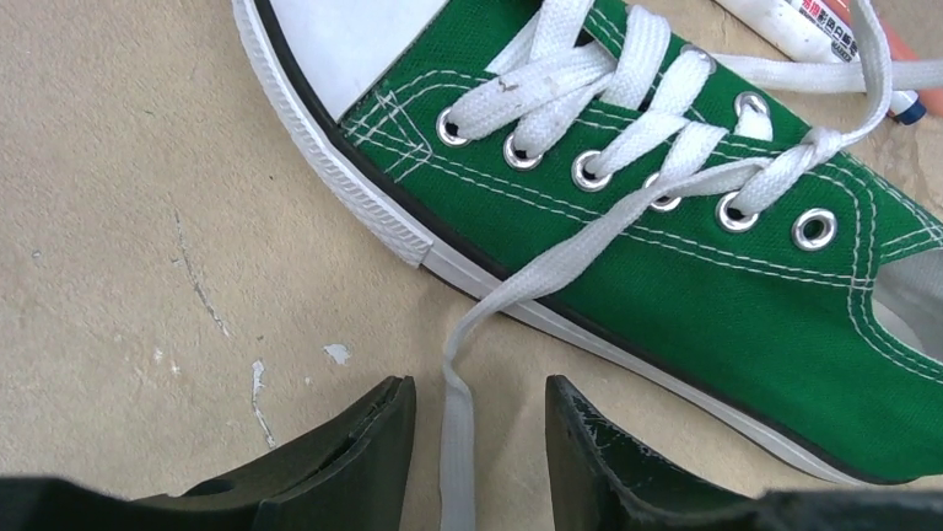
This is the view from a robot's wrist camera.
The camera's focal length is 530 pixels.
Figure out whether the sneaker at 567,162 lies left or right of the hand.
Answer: Right, that's it.
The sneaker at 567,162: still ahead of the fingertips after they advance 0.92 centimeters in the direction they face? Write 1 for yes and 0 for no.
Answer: 1
